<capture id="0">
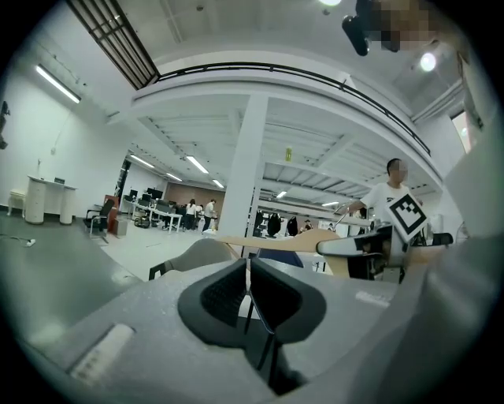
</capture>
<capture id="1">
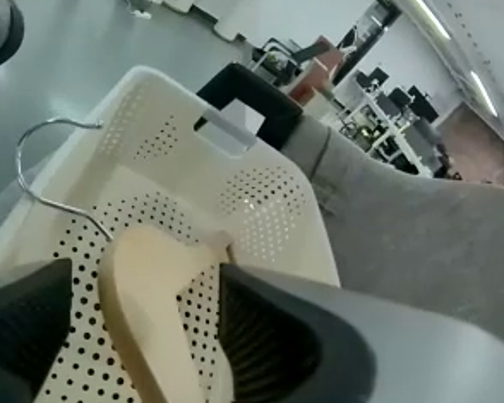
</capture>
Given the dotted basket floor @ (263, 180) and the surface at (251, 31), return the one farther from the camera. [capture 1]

The surface at (251, 31).

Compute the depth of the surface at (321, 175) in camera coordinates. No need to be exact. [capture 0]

115 centimetres.

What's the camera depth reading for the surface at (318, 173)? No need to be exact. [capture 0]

108 centimetres.

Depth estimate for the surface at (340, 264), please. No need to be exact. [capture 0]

15 centimetres.

